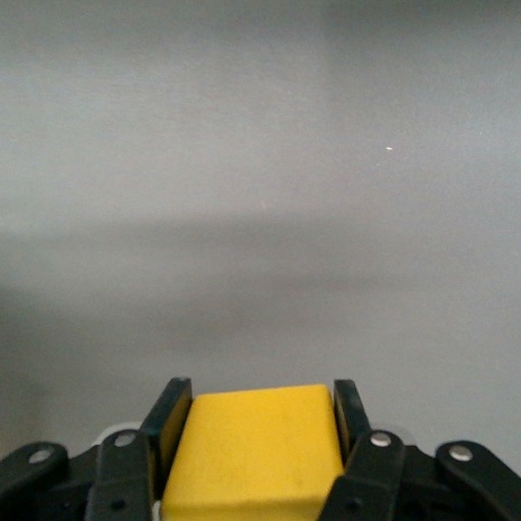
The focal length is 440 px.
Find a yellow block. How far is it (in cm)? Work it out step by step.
Position in the image: (258, 458)
Opposite edges: (177, 453), (340, 453)
Apparent size = 340 − 177 = 163 px
True size ≈ 4.6 cm
Depth = focal length × true size ÷ apparent size = 440 × 4.6 ÷ 163 = 12.4 cm
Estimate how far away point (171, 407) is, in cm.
13.7
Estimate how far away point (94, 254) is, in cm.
48.1
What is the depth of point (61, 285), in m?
0.504
